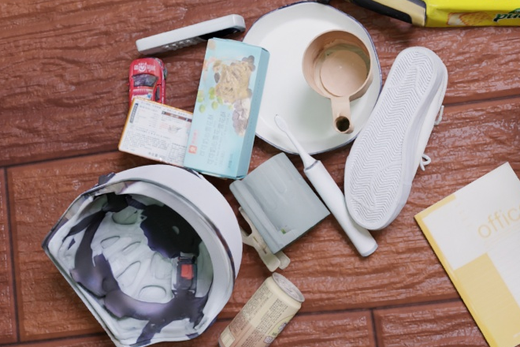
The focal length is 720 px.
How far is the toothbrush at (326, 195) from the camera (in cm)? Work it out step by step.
Opposite edges: (276, 116), (371, 254)
True size across the line of sight ≈ 21.9 cm
Apparent size = sqrt((371 - 276)^2 + (254 - 116)^2) = 168 px
Depth = focal length * true size / apparent size = 720 * 21.9 / 168 = 93.9 cm
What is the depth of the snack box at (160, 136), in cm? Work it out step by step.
Opposite edges: (124, 125), (187, 143)
True size across the line of sight ≈ 8.9 cm
Apparent size = sqrt((187 - 124)^2 + (143 - 125)^2) = 66 px
Depth = focal length * true size / apparent size = 720 * 8.9 / 66 = 97.1 cm
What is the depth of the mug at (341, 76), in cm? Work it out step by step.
Opposite edges: (340, 30), (340, 132)
True size across the line of sight ≈ 12.7 cm
Apparent size = 132 - 30 = 102 px
Depth = focal length * true size / apparent size = 720 * 12.7 / 102 = 89.6 cm
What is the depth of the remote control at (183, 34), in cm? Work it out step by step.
Opposite edges: (137, 50), (244, 21)
True size across the line of sight ≈ 15.4 cm
Apparent size = sqrt((244 - 137)^2 + (50 - 21)^2) = 111 px
Depth = focal length * true size / apparent size = 720 * 15.4 / 111 = 99.9 cm
